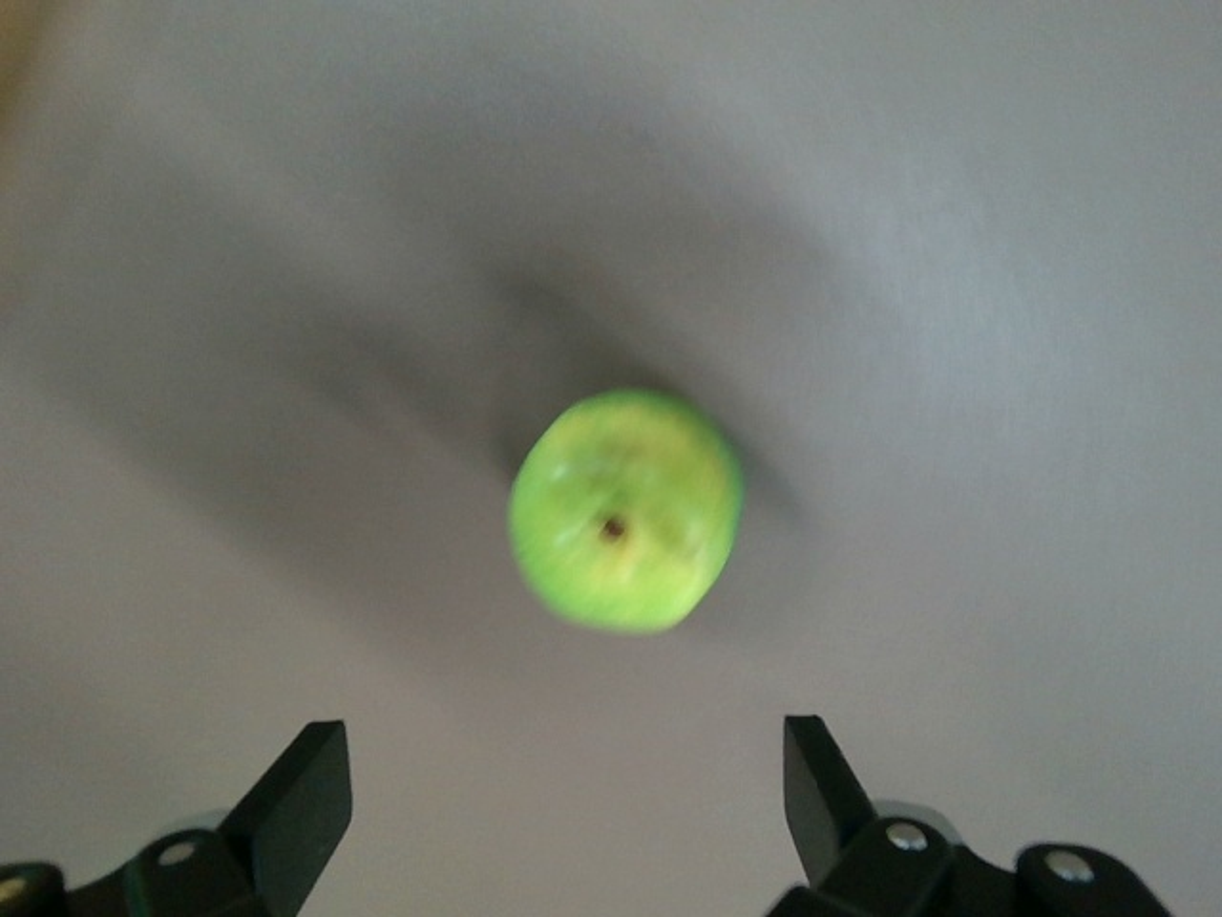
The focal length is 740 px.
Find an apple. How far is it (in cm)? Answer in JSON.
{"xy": [625, 497], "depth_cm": 22.3}
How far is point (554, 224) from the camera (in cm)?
26.8
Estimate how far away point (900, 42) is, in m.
0.232
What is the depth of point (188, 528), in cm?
33.7
